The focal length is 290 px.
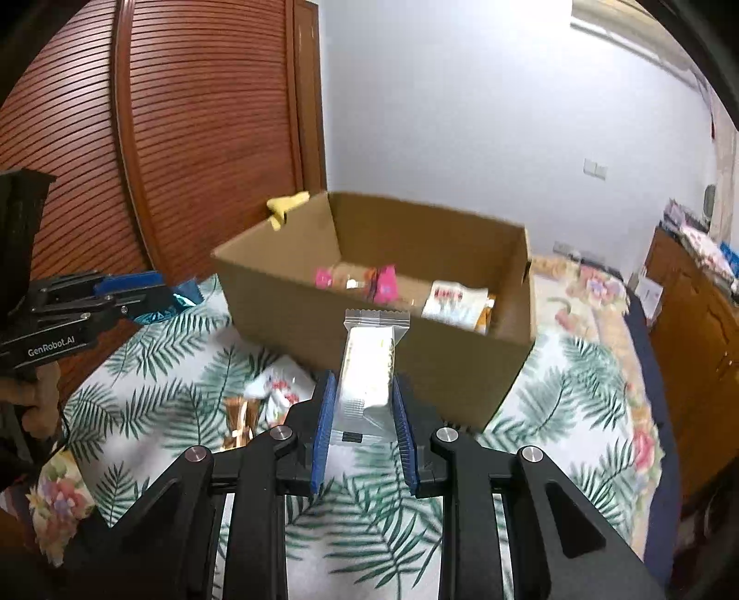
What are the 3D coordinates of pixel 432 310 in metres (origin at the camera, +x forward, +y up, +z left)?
(0.345, -0.006, -0.087)

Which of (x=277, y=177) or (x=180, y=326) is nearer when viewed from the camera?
(x=180, y=326)

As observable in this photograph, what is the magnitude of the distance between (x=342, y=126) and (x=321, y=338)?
2.16 m

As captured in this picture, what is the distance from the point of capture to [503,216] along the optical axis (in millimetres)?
1739

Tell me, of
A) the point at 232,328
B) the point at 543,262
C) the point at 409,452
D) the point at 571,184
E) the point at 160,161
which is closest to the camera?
the point at 409,452

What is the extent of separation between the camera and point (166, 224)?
669mm

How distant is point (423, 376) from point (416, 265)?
24.5 centimetres

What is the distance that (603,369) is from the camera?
0.28 m

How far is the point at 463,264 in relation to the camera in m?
0.40

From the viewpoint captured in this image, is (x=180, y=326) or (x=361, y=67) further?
(x=361, y=67)

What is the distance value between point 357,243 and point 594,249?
1.96 m

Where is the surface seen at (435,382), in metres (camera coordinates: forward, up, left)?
(0.221, -0.063, -0.060)

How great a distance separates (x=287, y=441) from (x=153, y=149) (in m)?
0.86

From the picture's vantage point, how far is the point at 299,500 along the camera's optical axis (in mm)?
191

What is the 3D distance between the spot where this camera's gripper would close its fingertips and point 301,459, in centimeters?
6.2

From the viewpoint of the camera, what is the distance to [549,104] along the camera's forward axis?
1124mm

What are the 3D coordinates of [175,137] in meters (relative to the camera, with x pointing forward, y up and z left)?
(0.586, 0.489, 0.543)

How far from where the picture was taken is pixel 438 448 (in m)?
0.07

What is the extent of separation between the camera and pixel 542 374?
28.4cm

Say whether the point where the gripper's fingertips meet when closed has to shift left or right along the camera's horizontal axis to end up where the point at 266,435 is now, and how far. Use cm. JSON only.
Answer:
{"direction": "left", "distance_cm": 3.0}

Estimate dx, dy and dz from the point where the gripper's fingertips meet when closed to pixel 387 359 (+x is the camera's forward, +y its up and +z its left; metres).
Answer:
(-0.005, 0.013, -0.010)

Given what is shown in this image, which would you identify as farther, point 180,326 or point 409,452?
point 180,326

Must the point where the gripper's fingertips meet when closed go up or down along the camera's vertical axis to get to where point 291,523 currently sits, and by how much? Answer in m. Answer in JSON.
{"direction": "down", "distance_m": 0.138}

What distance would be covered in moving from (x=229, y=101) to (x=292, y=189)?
497mm

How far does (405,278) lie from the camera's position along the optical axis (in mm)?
451

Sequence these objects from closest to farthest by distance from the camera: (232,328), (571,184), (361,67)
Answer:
(232,328)
(571,184)
(361,67)

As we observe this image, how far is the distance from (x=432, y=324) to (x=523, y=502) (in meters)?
0.14
